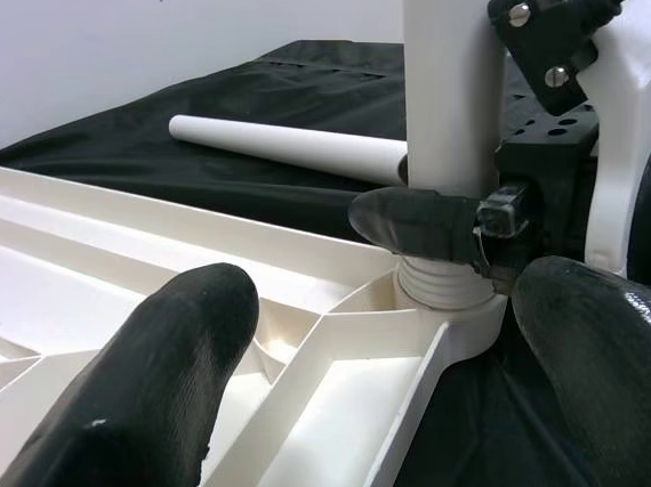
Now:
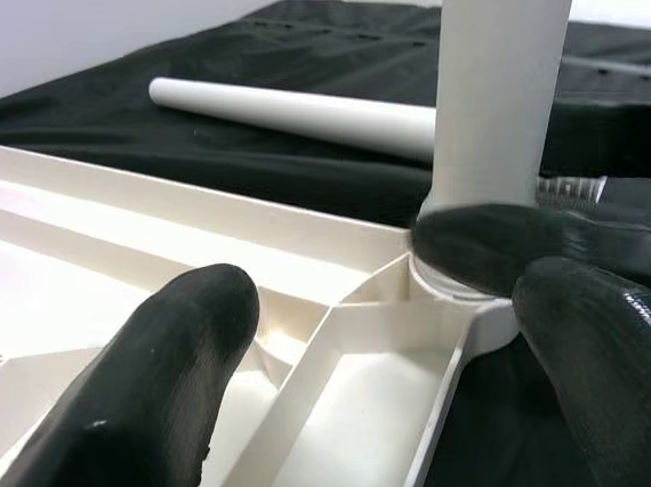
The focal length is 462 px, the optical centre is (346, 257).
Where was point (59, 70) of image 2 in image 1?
[93, 106]
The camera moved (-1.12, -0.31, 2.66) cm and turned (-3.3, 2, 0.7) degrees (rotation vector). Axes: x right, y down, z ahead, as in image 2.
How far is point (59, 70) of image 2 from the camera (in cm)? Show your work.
Same point in image 1: (93, 106)
Lens distortion: small
Without the rotation = (93, 106) rotated by (3.3, -2, -0.7) degrees = (64, 76)
Parallax in y = 76 - 70 = 6 px, too small to triangulate
Depth by eye ≈ 47.3 cm
